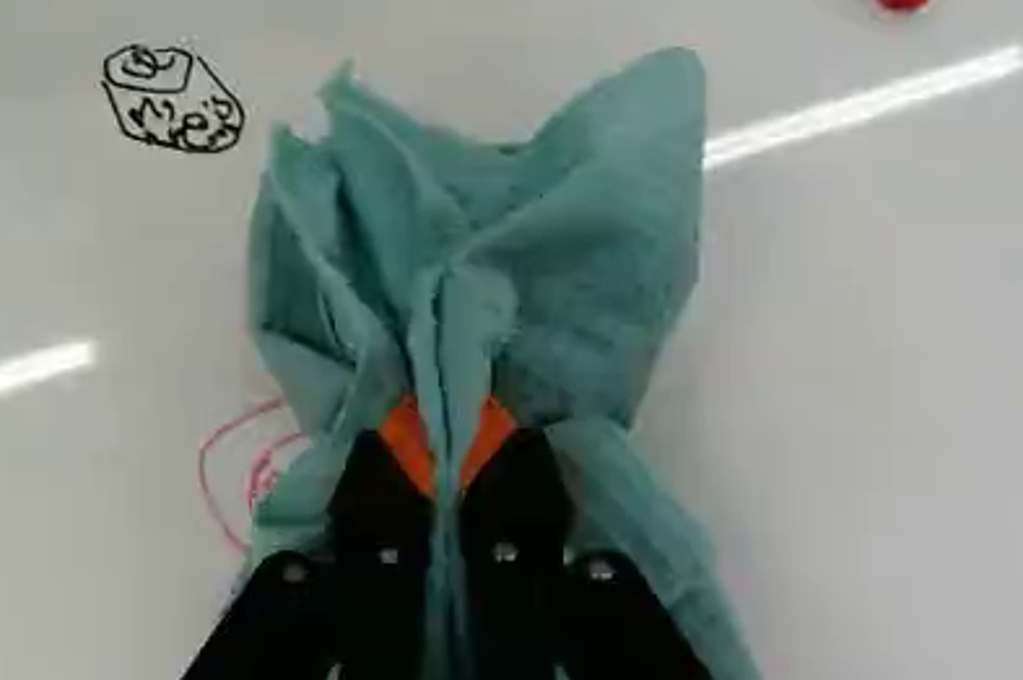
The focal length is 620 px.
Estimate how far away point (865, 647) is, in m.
0.192
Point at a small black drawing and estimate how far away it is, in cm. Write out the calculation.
Location: (167, 94)
Edge pixels: (106, 94), (241, 103)
Apparent size = √((241 - 106)² + (103 - 94)²) = 135 px
Actual size ≈ 6.1 cm
Distance = focal length × actual size / apparent size = 620 × 6.1 / 135 = 28.0 cm
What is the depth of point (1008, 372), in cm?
21.3
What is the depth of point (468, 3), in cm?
27.1
